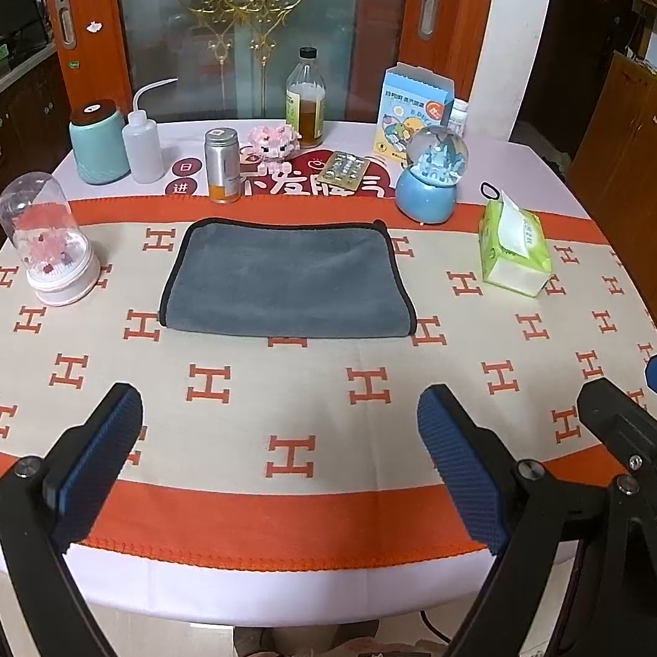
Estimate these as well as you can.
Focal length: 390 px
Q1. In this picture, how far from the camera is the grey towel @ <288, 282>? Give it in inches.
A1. 19.0 in

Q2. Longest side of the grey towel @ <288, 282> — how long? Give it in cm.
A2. 29.8 cm

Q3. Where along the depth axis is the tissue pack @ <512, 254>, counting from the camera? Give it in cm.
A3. 45.8 cm

